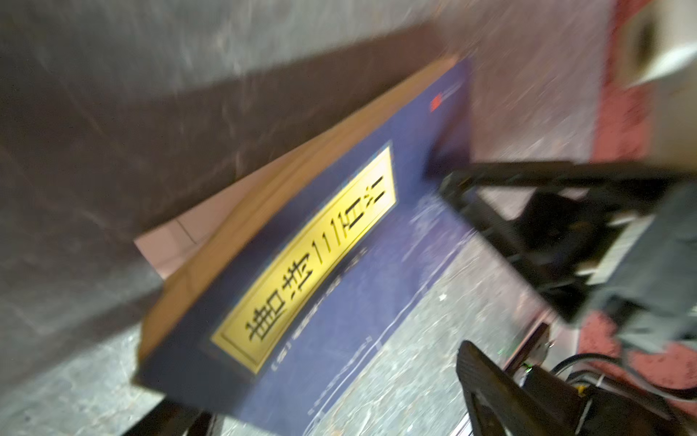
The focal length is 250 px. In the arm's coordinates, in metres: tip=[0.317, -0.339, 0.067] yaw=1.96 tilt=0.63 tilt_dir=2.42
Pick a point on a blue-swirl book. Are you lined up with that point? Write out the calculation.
Blue-swirl book: at (361, 176)
Going straight down, the gripper lands at: (289, 294)
Offset right in the image ≈ 0.024 m
Offset up in the image ≈ 0.063 m
Image right, in the arm's axes = (cos(yaw), sin(yaw)) = (cos(1.96), sin(1.96)) = (-0.379, 0.925)
Image up, in the arm's axes = (-sin(yaw), cos(yaw)) = (-0.925, -0.379)
Move = offset right · image right + offset up · image up = 0.024 · (-0.379, 0.925) + 0.063 · (-0.925, -0.379) = (-0.067, -0.002) m
Goal = tip + move = (0.317, -0.339) + (-0.067, -0.002) = (0.250, -0.341) m
Length of the move = √((-0.067)² + (-0.002)²) = 0.067 m
Lined up (within 0.02 m)? 0.067 ≥ 0.02, so no
